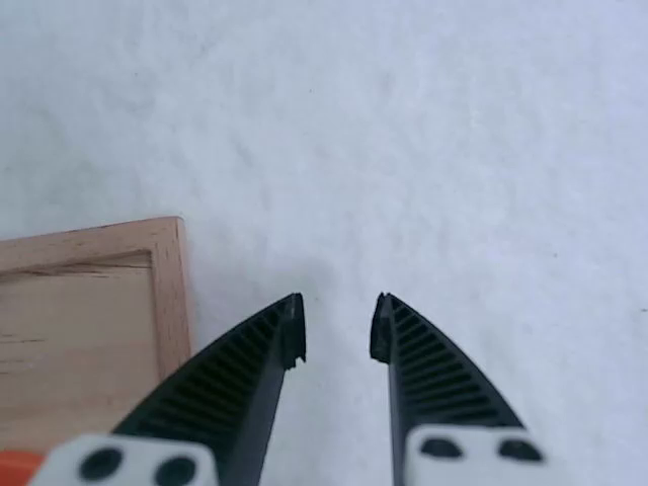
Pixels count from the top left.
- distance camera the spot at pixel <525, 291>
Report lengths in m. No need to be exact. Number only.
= 0.15
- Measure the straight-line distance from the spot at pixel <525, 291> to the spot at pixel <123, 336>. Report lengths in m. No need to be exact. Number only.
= 0.13
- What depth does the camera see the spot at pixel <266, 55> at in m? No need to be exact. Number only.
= 0.15
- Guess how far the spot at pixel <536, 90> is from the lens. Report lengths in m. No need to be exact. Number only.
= 0.16
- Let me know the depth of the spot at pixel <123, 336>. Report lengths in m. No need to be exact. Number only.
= 0.15
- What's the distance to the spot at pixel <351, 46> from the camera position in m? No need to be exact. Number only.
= 0.16
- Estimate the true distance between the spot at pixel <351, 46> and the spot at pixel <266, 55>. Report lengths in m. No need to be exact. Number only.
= 0.03
